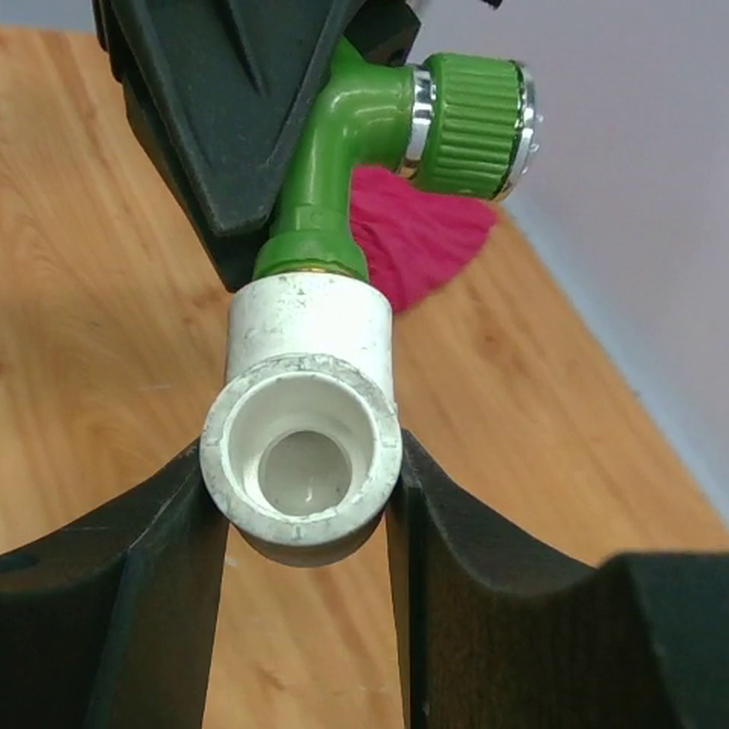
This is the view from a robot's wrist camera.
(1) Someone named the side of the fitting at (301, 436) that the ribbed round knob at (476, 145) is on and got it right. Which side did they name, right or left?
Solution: right
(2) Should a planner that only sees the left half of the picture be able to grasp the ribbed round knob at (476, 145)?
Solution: no
